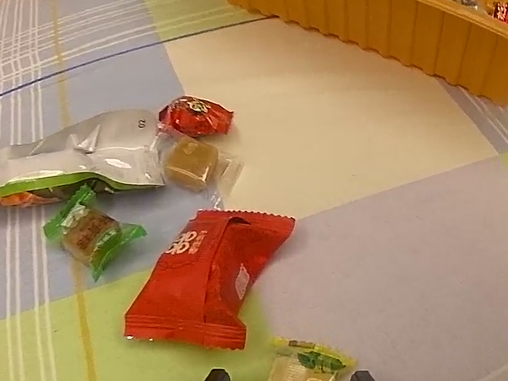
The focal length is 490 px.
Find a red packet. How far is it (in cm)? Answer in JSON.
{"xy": [210, 277], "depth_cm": 17.1}
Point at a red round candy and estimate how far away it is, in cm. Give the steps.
Location: (196, 116)
Endpoints: (161, 110), (231, 126)
Size in pixels = √((231 − 161)² + (126 − 110)²) = 72 px
Real size ≈ 3.7 cm
Depth = focal length × real size ÷ size in pixels = 490 × 3.7 ÷ 72 = 25.2 cm
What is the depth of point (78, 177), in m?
0.205
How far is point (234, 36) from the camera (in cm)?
29.8
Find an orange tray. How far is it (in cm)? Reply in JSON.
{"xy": [370, 12], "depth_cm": 25.1}
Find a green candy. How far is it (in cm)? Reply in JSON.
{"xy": [88, 234], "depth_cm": 19.5}
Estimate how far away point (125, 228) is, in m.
0.199
